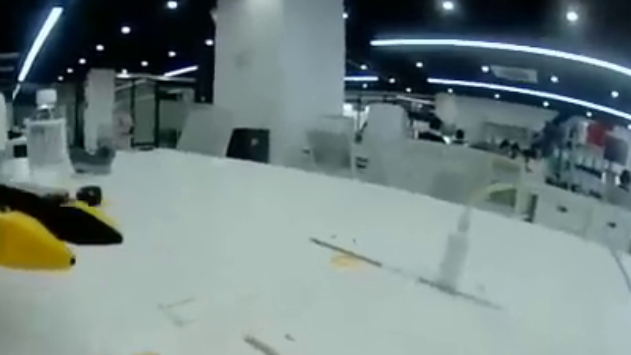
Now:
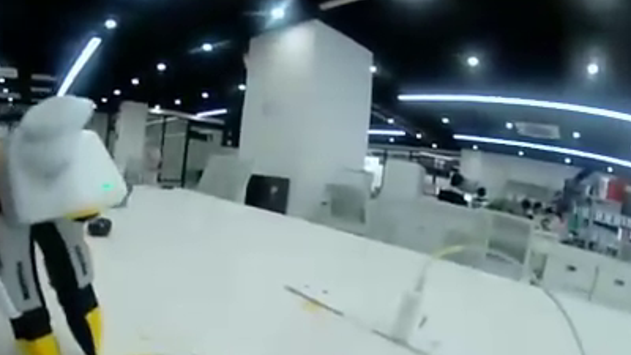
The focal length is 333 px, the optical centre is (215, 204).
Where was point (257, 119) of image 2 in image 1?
[230, 72]
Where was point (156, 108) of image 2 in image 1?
[124, 72]
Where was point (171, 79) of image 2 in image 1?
[136, 41]
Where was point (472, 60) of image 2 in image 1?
[447, 5]
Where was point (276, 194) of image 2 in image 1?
[257, 146]
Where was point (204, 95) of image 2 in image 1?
[171, 54]
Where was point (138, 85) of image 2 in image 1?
[103, 52]
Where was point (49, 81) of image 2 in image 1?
[12, 58]
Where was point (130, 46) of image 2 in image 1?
[92, 12]
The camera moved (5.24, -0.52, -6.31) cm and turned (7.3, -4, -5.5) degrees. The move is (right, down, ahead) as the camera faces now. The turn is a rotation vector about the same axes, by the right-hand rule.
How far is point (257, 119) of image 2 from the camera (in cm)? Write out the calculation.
Same point in image 1: (230, 72)
Lens distortion: too large to triangulate
Depth ≈ 361.6 cm
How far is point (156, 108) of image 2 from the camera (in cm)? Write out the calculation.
Same point in image 1: (124, 72)
Lens distortion: too large to triangulate
Depth ≈ 572.2 cm
